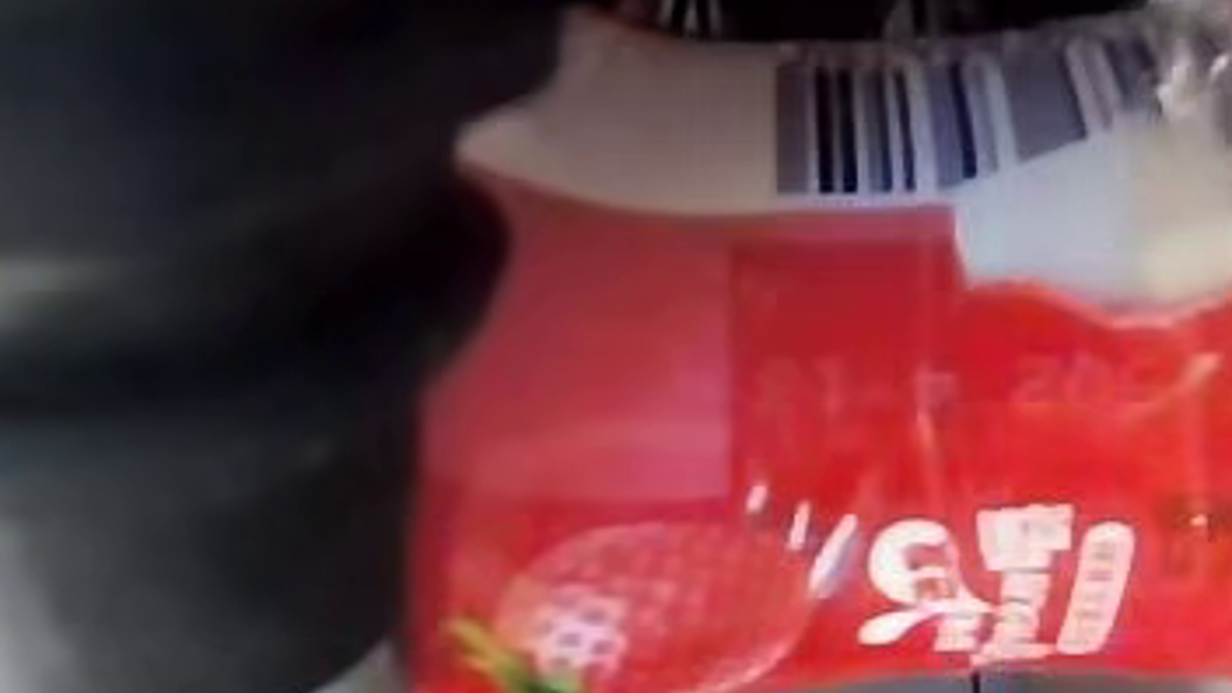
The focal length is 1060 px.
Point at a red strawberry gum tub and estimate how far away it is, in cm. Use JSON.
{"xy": [1132, 344], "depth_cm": 8.9}
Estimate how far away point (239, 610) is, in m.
0.068
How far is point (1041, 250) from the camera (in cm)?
8.8
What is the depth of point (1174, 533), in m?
0.092
